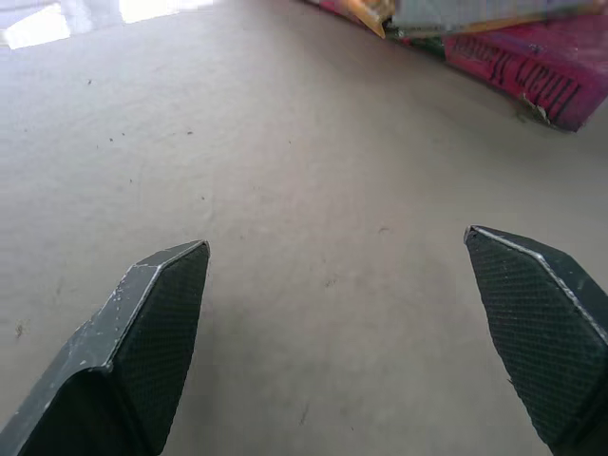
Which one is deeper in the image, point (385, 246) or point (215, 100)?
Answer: Point (215, 100)
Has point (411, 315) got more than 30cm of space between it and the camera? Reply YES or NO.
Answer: NO
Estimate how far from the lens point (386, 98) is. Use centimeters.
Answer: 17.7cm
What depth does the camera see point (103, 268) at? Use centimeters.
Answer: 10.6cm
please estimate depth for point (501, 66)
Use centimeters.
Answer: 17.8cm
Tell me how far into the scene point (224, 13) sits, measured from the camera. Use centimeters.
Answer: 21.7cm
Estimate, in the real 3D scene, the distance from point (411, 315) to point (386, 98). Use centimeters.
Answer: 11.2cm
